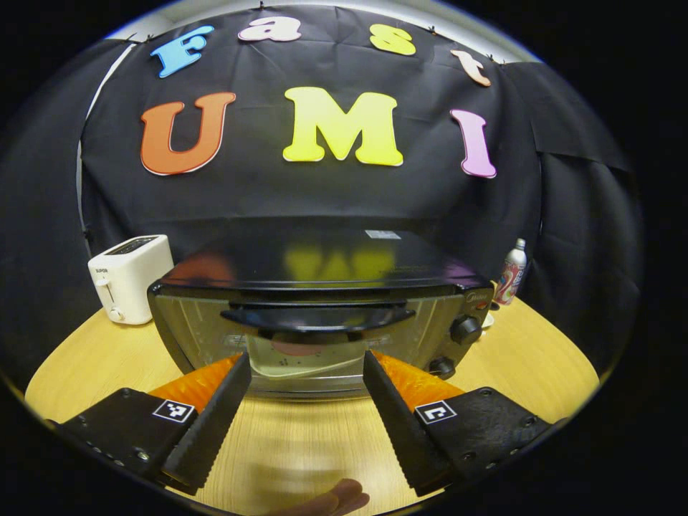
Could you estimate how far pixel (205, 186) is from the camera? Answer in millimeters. about 516 millimeters
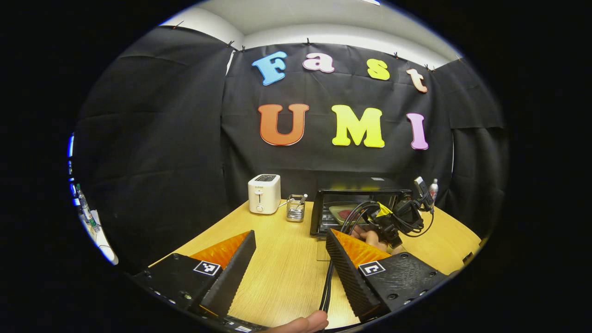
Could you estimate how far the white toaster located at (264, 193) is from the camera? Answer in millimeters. about 602 millimeters
